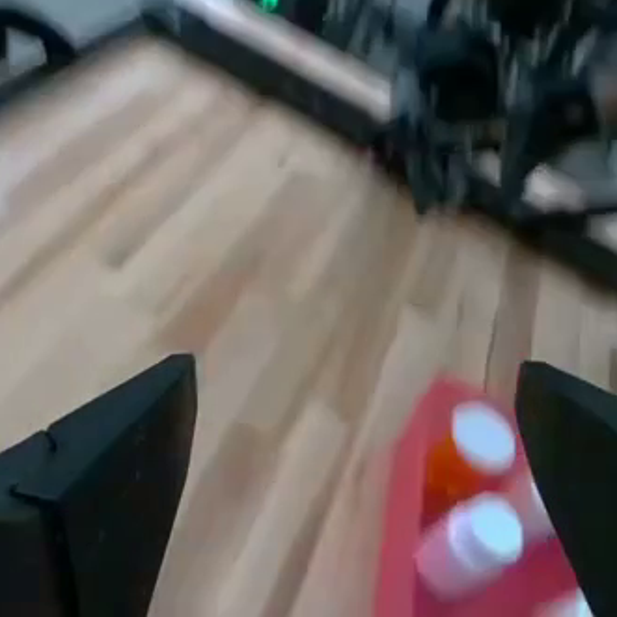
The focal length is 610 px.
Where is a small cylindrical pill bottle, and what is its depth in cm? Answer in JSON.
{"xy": [470, 545], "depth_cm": 35.8}
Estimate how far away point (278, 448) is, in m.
0.425
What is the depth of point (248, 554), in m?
0.372
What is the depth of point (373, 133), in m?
0.718
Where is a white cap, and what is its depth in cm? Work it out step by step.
Pixel: (483, 437)
Edge pixels: (455, 409), (510, 464)
Size in pixels = √((510 − 455)² + (464 − 409)²) = 78 px
Actual size ≈ 5.0 cm
Distance = focal length × actual size ÷ size in pixels = 610 × 5.0 ÷ 78 = 39.1 cm
